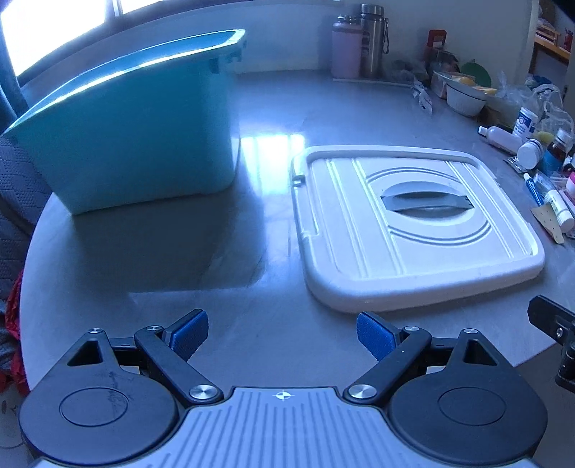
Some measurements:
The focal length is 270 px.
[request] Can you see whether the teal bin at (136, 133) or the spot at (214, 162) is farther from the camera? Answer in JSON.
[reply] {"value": "spot at (214, 162)"}
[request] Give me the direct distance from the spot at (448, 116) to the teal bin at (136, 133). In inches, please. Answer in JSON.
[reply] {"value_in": 24.5}
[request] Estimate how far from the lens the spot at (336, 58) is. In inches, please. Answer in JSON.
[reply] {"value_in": 23.0}
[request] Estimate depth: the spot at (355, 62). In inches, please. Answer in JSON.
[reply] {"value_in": 22.9}
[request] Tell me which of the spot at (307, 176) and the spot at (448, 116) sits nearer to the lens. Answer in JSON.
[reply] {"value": "spot at (307, 176)"}
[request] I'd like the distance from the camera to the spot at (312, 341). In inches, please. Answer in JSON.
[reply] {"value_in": 7.9}
